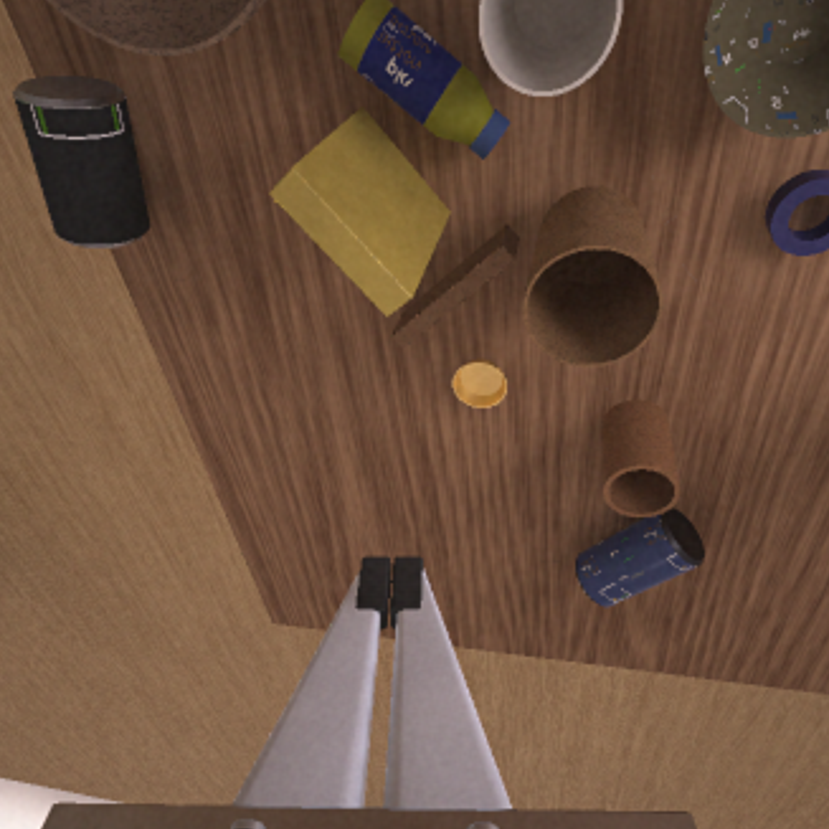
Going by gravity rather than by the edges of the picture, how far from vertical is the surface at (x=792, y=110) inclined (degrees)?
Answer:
30
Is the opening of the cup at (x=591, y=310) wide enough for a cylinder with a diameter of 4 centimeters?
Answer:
yes
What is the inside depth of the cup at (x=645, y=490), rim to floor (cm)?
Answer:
9
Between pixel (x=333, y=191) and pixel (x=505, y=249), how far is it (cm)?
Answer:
15
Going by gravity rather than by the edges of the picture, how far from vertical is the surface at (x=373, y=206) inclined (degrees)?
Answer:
0
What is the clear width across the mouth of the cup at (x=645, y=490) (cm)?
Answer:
5
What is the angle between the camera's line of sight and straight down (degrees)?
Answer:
40
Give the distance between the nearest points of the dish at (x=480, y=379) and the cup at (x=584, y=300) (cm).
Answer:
10
